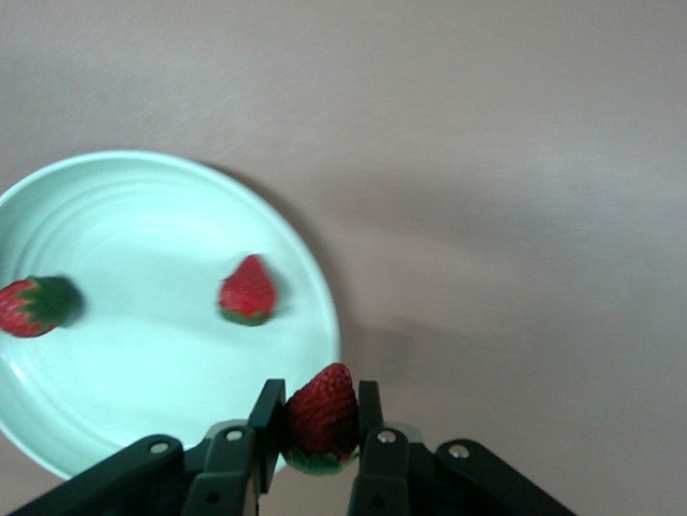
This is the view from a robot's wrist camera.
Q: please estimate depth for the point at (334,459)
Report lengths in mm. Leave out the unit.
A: 137
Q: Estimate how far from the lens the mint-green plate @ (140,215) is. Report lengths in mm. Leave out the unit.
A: 220
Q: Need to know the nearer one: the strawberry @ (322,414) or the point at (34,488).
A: strawberry @ (322,414)
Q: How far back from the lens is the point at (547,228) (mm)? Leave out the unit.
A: 226
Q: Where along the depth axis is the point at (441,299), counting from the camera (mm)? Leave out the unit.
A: 236
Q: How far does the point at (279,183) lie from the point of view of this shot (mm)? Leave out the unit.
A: 221
